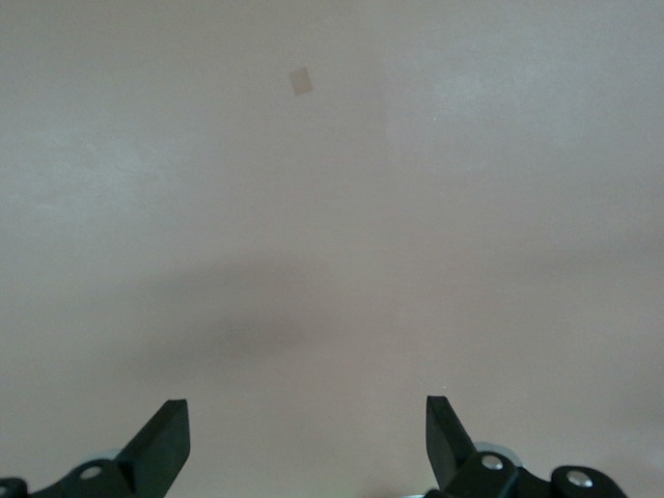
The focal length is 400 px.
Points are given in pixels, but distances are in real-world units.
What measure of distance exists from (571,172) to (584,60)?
0.137 m

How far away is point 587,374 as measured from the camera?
0.581 meters

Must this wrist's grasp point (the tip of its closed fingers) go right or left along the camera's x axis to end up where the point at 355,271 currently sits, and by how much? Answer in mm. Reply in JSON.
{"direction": "right", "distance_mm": 38}

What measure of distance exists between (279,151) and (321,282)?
186mm

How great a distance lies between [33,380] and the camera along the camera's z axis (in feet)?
1.994

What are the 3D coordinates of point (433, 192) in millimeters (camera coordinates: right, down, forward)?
(130, -81, 535)

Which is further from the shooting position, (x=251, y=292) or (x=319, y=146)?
(x=251, y=292)

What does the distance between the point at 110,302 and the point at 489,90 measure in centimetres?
59.5

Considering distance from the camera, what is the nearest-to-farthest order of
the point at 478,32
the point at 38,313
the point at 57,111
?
1. the point at 478,32
2. the point at 57,111
3. the point at 38,313

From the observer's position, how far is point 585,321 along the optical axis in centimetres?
56.5

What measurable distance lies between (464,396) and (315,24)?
1.809 feet

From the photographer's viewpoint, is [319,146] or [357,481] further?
[357,481]

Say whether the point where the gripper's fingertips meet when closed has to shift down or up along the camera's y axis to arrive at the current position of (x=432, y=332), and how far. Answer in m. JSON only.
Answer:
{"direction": "down", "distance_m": 0.051}

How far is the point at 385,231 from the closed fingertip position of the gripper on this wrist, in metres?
0.402

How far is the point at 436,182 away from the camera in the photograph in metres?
0.532

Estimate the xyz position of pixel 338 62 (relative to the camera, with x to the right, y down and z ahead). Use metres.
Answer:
(0.004, -0.241, 0.506)

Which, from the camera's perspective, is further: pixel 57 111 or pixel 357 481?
pixel 357 481

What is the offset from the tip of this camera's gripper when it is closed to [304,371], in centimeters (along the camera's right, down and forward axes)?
(-3.5, 11.3, 42.9)

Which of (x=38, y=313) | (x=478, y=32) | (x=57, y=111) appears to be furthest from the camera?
(x=38, y=313)

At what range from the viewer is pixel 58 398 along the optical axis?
613mm

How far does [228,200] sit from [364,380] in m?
0.323

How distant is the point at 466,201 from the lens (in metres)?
0.536

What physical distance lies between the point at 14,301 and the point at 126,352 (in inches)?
6.95

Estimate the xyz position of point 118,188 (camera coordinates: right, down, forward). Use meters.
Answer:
(-0.296, -0.089, 0.546)

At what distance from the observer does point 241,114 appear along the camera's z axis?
52.2 cm

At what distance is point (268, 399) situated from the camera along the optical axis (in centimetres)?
60.4

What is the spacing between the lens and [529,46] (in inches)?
19.51
